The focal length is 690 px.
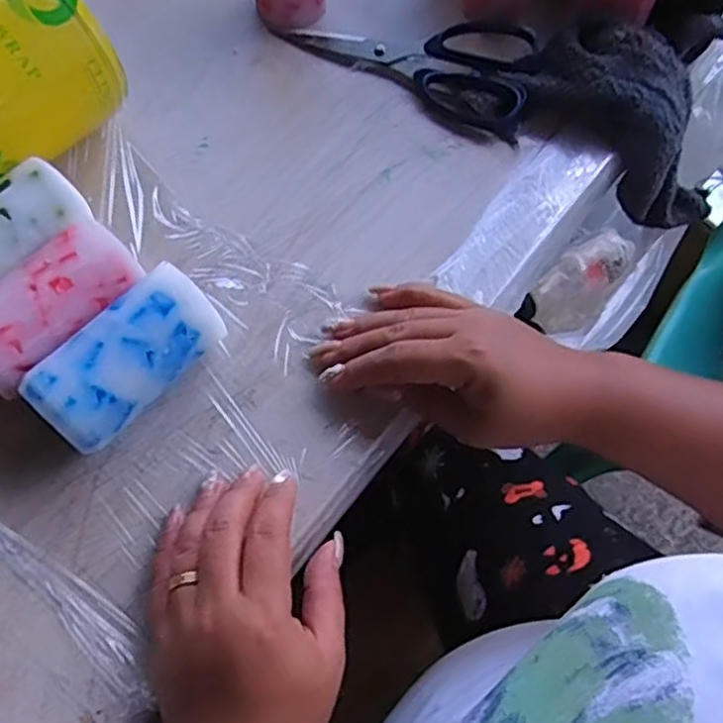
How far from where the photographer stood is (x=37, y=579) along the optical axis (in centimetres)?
33.6

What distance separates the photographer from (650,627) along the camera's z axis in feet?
0.802

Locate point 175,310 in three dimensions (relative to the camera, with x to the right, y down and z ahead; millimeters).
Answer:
(-92, -25, 344)

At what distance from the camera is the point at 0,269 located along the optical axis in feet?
1.182

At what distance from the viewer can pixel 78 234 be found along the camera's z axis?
14.28 inches

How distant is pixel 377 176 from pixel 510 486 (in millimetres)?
279

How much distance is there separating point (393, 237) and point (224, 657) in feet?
0.844

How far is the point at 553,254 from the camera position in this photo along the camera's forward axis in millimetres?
454

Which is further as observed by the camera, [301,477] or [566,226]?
[566,226]

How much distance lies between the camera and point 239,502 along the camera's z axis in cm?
32.6

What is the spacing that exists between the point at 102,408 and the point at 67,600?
0.094 meters

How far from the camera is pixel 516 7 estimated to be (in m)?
0.482

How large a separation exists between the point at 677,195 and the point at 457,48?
0.212 metres

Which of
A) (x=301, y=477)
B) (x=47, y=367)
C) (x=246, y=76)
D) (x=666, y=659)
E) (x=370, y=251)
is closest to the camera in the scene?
(x=666, y=659)

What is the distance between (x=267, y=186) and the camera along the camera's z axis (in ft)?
1.450

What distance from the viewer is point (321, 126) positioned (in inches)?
18.24

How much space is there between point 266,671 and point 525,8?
453 mm

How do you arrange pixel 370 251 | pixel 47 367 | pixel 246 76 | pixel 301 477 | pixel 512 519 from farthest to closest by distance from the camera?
1. pixel 512 519
2. pixel 246 76
3. pixel 370 251
4. pixel 301 477
5. pixel 47 367

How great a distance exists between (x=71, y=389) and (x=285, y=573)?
0.431ft

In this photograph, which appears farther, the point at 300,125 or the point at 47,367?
the point at 300,125

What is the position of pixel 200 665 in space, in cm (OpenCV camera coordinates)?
(-6.7, 12.7, 28.8)

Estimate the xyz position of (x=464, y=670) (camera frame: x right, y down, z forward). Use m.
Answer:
(0.059, 0.176, 0.393)

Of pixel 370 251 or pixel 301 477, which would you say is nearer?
pixel 301 477
